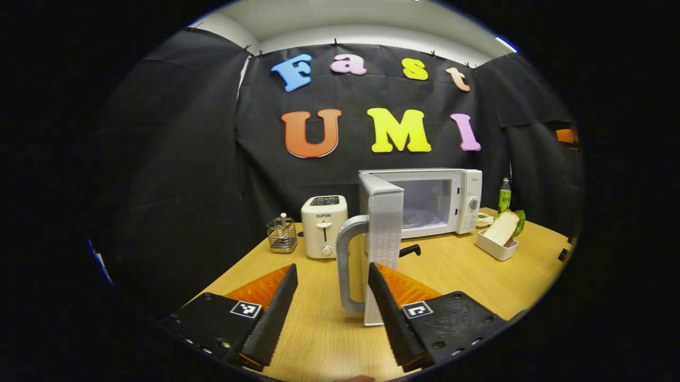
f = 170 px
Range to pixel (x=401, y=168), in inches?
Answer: 33.0 inches.
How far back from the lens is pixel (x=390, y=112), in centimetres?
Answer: 81.3 centimetres.
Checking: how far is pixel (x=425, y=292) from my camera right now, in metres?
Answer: 0.079 metres.
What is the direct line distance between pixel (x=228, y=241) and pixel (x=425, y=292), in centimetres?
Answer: 85.7 centimetres.
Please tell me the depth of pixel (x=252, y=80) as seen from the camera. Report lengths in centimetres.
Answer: 72.6 centimetres.
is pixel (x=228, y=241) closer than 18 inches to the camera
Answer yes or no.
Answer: No.
